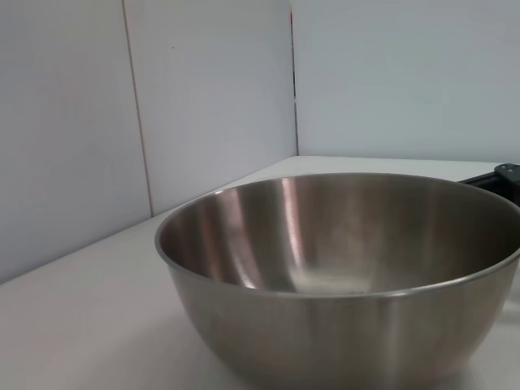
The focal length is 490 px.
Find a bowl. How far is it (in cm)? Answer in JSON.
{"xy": [340, 276], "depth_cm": 40.8}
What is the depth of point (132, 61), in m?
0.58
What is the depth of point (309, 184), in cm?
41.6
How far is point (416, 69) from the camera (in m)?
0.79
